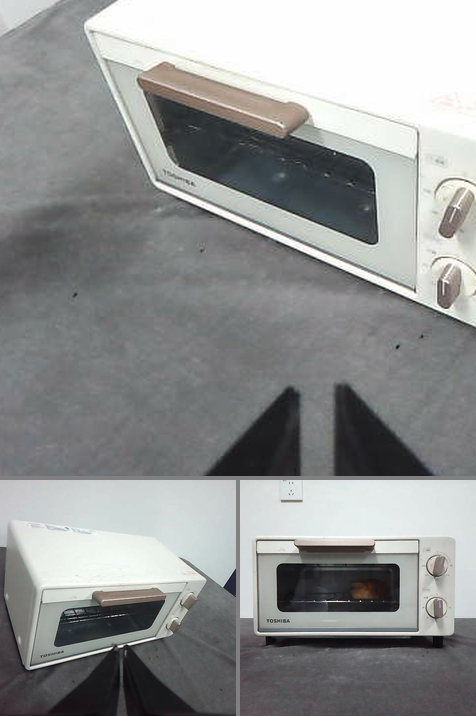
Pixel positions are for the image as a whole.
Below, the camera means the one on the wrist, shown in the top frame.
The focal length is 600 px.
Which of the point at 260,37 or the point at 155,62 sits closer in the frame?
the point at 260,37

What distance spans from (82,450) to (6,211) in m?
0.31

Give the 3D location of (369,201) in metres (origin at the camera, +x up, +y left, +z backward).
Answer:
(0.027, -0.096, -0.432)

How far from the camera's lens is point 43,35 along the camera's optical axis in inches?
37.48

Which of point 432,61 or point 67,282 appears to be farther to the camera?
point 67,282

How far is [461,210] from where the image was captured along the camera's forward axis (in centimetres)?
35.2

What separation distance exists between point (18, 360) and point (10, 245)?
149 mm

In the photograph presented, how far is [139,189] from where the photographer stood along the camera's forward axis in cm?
67.2

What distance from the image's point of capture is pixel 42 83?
0.86 meters

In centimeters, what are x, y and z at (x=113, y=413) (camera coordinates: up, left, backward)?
(-14.0, 9.8, -49.1)

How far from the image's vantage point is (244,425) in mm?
458

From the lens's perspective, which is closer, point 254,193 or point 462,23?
point 462,23

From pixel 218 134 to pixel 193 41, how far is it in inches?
3.32

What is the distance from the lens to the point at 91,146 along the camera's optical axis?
2.431ft

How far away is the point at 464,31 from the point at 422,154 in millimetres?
102

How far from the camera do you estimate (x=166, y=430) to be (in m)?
0.47

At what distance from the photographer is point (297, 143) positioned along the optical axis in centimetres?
44.4
